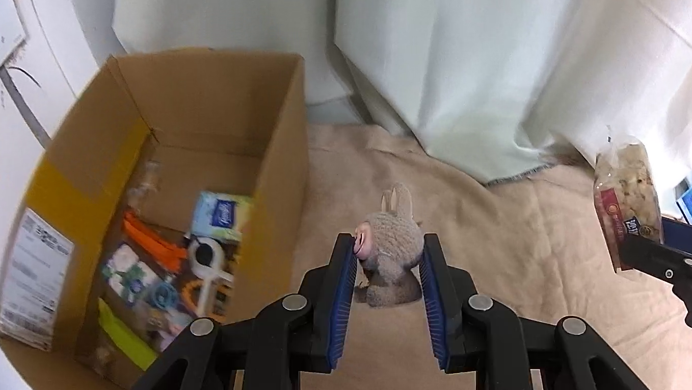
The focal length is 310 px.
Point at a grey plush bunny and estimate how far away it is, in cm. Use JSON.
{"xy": [388, 244], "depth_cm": 11.5}
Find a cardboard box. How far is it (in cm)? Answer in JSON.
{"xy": [221, 118], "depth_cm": 32.2}
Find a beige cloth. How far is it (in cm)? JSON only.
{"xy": [530, 244], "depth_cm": 36.8}
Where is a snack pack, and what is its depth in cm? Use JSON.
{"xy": [623, 154], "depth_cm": 17.3}
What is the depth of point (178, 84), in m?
0.287
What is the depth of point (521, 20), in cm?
31.2
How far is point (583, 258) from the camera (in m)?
0.360
